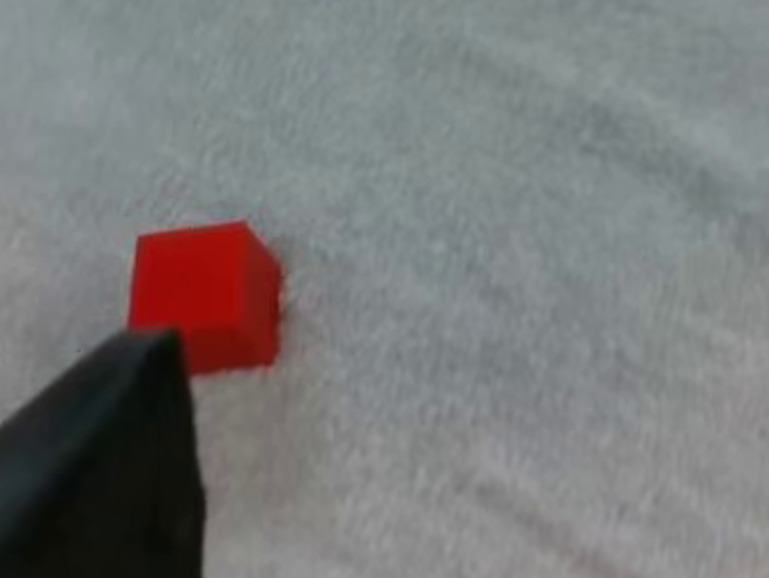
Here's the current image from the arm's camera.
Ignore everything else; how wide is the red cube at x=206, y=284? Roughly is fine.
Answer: 5 centimeters
